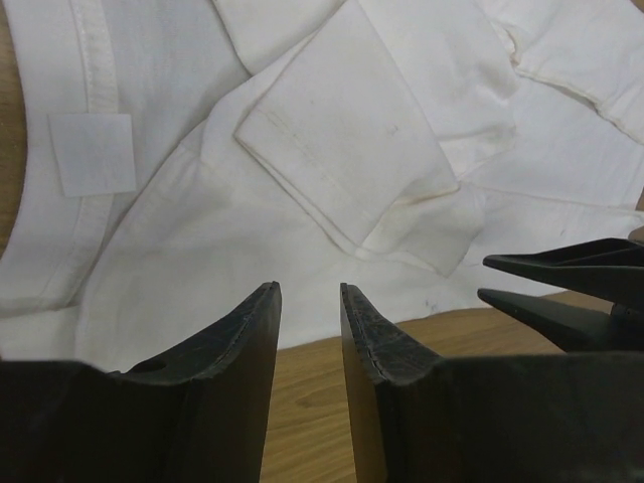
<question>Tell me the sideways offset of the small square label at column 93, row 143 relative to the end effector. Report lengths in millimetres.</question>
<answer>left 82 millimetres</answer>
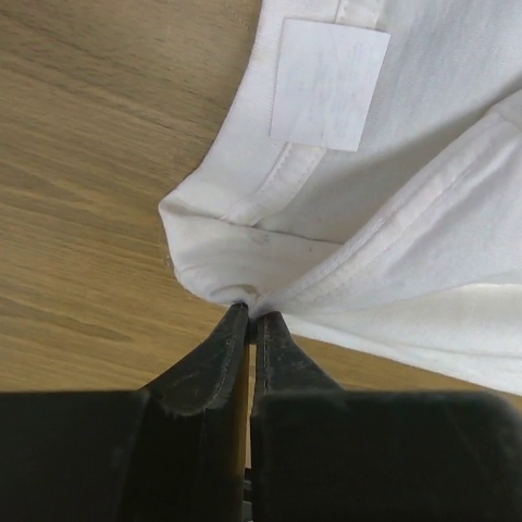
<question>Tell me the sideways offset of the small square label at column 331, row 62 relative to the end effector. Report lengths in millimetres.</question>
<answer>right 21 millimetres</answer>
